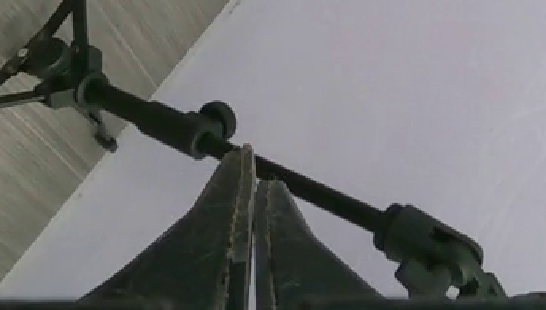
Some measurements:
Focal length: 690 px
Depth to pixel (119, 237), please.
About 50.6 centimeters.
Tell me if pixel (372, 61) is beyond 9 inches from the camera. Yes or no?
Yes.
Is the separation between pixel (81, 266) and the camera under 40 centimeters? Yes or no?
No.
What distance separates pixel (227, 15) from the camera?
About 58.3 centimeters.
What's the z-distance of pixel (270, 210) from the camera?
About 11.7 centimeters.
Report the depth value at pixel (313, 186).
About 31.0 centimeters.
